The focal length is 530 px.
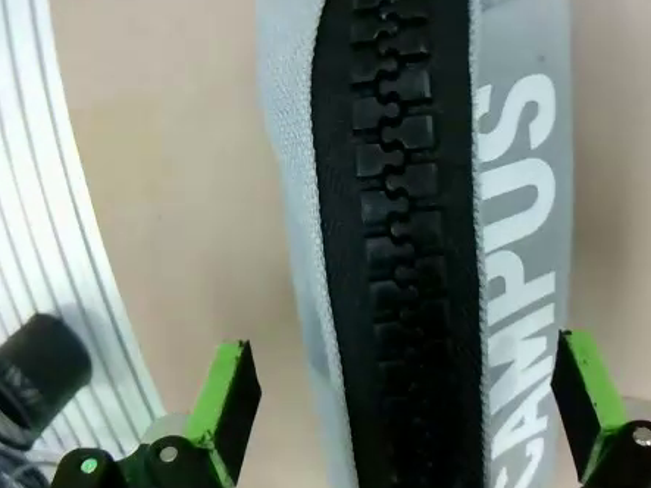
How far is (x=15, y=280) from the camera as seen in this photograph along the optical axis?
44.0 centimetres

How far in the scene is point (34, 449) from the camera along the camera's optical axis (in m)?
0.526

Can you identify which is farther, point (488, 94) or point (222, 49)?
point (222, 49)

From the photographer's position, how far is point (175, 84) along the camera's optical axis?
0.186 metres

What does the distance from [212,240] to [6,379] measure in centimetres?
30.7

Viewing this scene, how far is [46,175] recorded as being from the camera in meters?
0.388

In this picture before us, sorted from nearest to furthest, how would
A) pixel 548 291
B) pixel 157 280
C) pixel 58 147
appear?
pixel 548 291
pixel 157 280
pixel 58 147

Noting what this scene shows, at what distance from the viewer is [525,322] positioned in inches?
6.11

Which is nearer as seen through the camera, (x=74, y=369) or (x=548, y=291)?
(x=548, y=291)

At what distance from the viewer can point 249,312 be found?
0.707 ft

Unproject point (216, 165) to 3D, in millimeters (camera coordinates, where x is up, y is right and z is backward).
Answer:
(29, -40, -194)

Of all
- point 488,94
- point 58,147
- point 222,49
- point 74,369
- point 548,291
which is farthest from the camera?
point 74,369

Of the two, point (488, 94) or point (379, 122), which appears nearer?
point (379, 122)

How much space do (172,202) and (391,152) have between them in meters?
0.131

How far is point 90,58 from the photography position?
18.9 centimetres

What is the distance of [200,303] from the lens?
219 mm

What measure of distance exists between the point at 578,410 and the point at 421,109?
75 millimetres

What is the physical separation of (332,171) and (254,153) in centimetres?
9.7

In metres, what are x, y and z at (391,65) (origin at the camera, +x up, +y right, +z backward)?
(0.032, 0.012, -0.093)

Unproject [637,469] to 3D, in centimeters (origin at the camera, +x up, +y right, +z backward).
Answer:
(-4.2, 5.5, -7.9)

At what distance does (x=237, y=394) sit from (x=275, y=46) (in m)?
0.081

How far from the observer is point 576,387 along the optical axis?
0.110 meters

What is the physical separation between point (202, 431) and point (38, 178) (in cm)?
36.3
